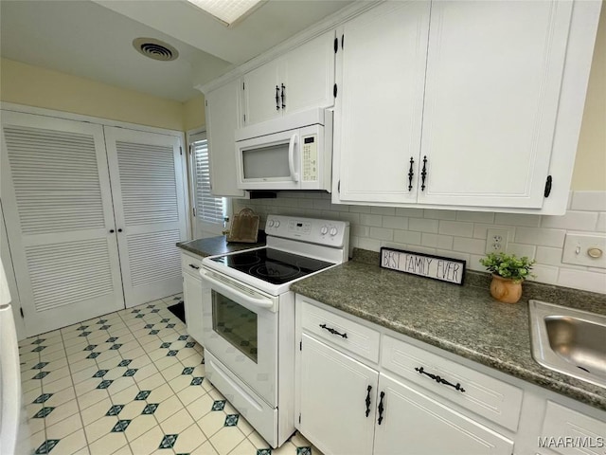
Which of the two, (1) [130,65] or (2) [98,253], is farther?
(2) [98,253]

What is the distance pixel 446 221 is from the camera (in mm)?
1328

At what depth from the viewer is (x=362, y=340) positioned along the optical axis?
1041 millimetres

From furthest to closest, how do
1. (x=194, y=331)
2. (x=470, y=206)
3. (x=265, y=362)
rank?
(x=194, y=331) → (x=265, y=362) → (x=470, y=206)

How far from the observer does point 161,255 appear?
3092 millimetres

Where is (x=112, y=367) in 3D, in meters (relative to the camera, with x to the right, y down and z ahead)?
(-1.51, 1.11, 1.99)

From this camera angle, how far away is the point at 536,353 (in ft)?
2.45

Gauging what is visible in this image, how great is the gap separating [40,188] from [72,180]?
23 centimetres

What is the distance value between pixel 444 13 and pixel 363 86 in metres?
0.38

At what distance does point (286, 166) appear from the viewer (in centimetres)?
151

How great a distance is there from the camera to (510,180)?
910 millimetres

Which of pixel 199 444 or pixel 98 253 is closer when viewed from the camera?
pixel 199 444

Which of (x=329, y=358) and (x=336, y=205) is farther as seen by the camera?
(x=336, y=205)

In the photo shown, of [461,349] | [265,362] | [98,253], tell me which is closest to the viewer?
[461,349]

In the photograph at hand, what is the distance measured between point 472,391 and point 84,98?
140 inches

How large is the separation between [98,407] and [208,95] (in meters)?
2.39

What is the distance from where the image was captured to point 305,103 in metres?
1.44

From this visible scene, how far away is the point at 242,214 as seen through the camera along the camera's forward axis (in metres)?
2.25

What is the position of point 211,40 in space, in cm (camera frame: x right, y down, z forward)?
(-54, -110, 147)

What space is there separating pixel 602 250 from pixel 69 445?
273 centimetres

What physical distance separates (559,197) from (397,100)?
698 millimetres

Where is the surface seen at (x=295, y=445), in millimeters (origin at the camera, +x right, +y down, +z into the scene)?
(-40, 1214, 1403)

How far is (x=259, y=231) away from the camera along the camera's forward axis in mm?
2377
